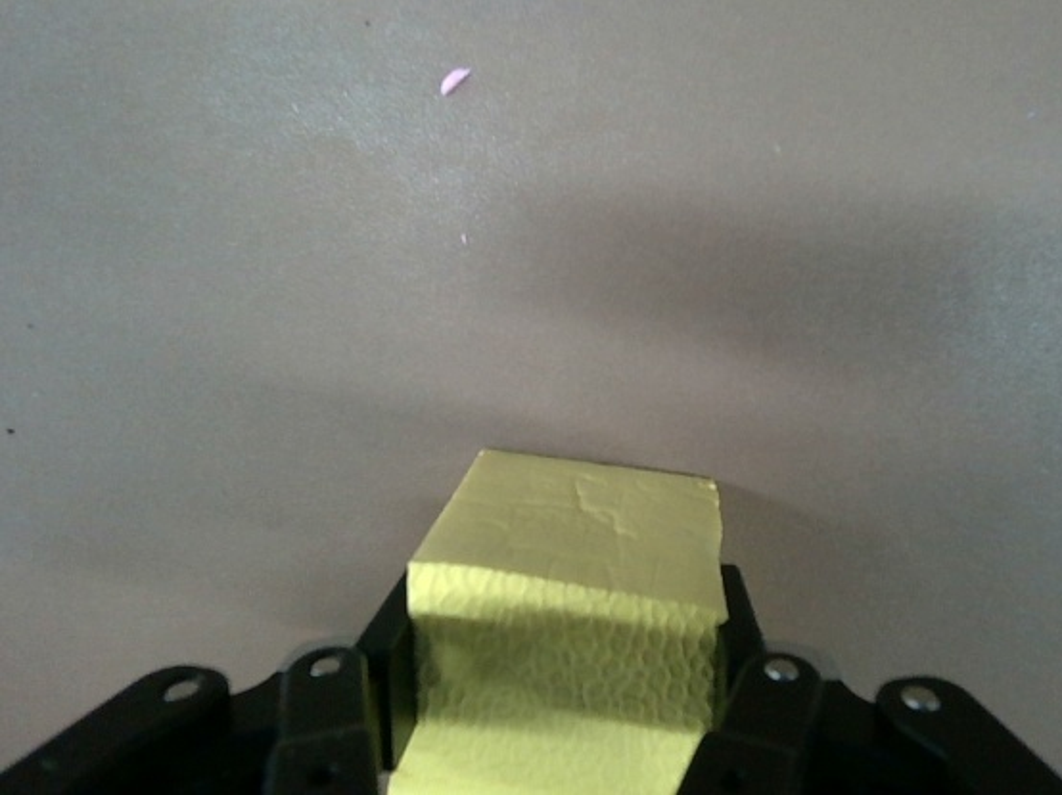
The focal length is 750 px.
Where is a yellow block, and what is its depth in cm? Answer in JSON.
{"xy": [568, 613], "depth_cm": 13.1}
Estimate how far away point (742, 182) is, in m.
0.176
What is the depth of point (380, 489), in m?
0.191
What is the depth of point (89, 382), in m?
0.188
